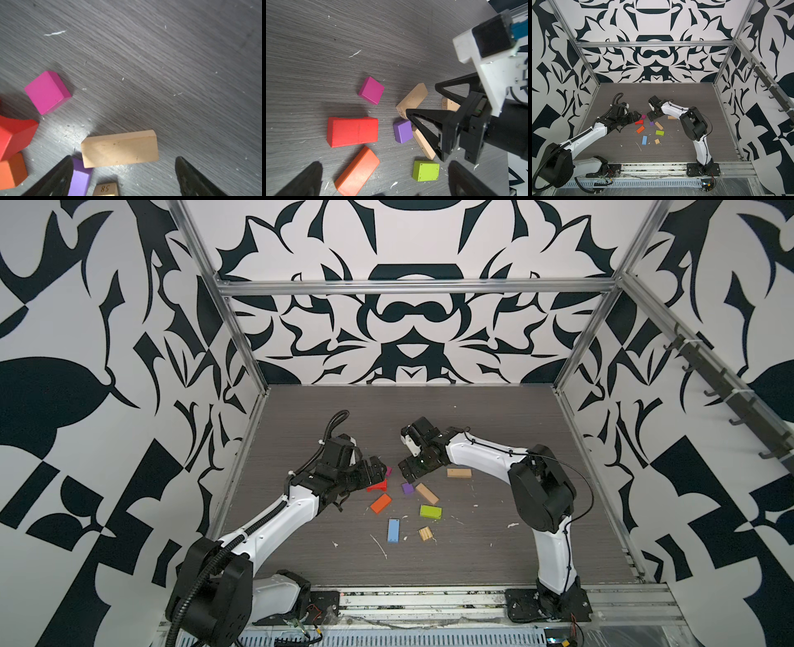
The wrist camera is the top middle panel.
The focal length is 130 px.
(1) Is the orange block at (357, 174) right of the gripper or left of it?
Solution: left
(2) Which direction along the image's vertical axis must the gripper shift to point at the orange block at (357, 174)?
Solution: down
